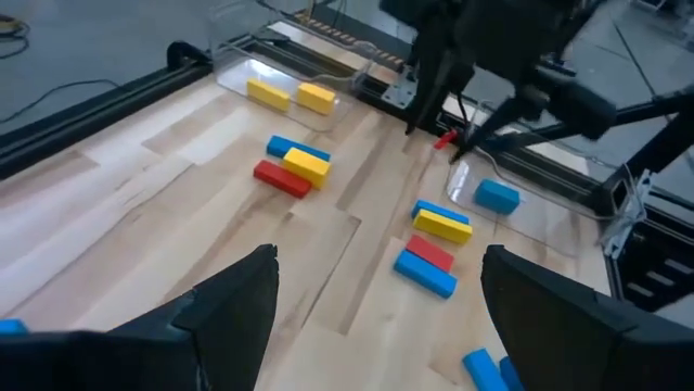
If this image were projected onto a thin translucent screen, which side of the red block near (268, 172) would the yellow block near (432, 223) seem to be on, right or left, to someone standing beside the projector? right
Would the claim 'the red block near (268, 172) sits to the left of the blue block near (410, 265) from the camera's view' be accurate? yes
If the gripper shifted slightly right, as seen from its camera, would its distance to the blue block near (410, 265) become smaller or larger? smaller
